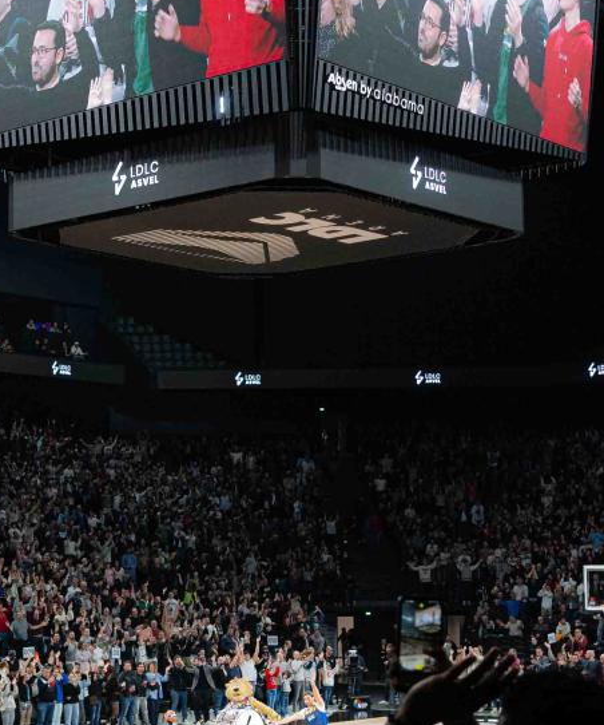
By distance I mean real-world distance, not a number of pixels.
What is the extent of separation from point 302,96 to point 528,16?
3361mm

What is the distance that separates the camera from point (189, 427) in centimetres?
4583

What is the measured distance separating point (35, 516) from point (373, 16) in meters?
23.7

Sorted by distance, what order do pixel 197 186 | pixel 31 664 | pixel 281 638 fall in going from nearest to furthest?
1. pixel 197 186
2. pixel 31 664
3. pixel 281 638

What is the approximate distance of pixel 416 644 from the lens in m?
4.55

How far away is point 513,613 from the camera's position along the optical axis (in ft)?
119

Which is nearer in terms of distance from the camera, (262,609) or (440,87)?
(440,87)

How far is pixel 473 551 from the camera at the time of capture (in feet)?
136

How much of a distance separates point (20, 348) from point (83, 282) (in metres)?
4.26

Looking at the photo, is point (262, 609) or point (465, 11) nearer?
point (465, 11)

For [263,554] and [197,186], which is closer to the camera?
[197,186]

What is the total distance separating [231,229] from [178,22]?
3.00 m

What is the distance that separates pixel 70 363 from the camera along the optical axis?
41668 mm

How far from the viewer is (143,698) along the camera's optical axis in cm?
2938

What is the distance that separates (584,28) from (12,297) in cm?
2806

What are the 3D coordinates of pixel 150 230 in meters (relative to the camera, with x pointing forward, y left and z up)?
(17.53, 1.80, 1.55)

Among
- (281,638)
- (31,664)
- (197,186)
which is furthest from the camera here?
(281,638)

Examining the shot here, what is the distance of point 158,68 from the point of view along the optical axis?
1539 cm

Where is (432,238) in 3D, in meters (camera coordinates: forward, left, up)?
(18.37, -1.58, 1.49)

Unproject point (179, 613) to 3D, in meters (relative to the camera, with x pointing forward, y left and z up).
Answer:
(34.37, 2.89, -5.94)

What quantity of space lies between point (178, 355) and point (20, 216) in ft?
91.1

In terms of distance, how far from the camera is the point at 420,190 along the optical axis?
53.5ft

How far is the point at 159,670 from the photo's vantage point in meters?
31.8
